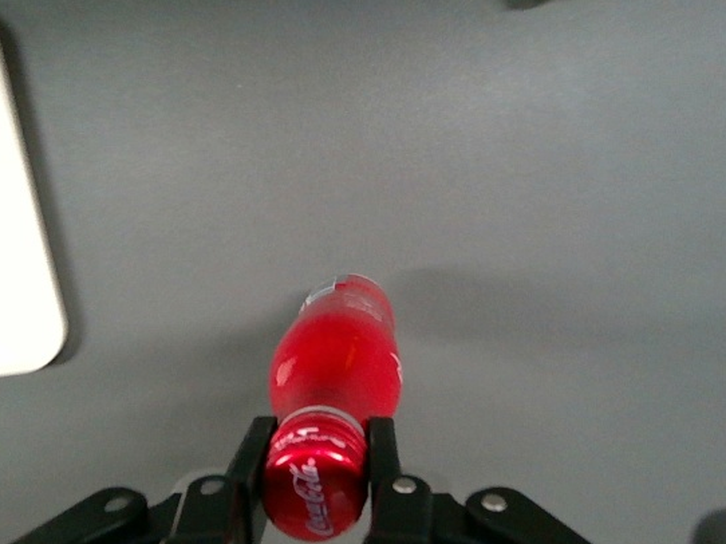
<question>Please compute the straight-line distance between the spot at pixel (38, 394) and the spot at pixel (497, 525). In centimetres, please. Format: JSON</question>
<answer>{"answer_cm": 40.5}</answer>
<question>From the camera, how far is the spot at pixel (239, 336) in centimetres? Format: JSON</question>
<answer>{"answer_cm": 37.9}</answer>
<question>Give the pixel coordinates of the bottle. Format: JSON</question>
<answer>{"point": [335, 355]}</answer>
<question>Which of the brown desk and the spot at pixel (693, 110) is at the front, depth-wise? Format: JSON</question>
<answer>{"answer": null}</answer>
